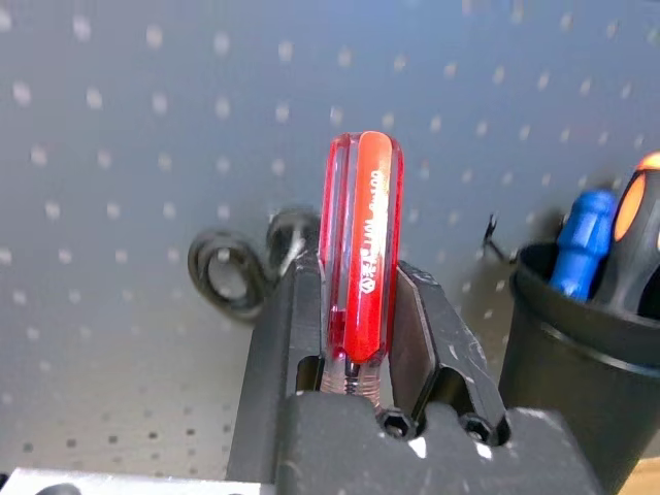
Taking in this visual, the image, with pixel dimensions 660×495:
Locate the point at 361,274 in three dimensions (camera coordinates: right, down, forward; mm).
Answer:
(8, 6, 102)

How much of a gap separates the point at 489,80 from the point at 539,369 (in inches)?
5.21

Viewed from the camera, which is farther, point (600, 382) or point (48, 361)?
point (48, 361)

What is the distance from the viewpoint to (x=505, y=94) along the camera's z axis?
0.185 m

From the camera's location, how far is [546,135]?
0.657 feet

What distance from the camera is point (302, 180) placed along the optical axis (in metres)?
0.188

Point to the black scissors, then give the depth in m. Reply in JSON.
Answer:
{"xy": [222, 276], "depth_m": 0.178}

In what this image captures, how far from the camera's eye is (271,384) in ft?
0.233

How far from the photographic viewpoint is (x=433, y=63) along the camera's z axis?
17.2 centimetres

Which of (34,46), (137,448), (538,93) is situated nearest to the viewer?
(34,46)

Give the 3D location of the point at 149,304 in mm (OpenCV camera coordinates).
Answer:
(-92, 28, 208)

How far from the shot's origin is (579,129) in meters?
0.202

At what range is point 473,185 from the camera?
20.7 centimetres

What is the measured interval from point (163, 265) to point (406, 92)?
0.139 m

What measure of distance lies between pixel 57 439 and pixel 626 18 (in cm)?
37.1

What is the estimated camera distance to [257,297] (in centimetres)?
18.0

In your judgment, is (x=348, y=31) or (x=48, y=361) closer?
(x=348, y=31)
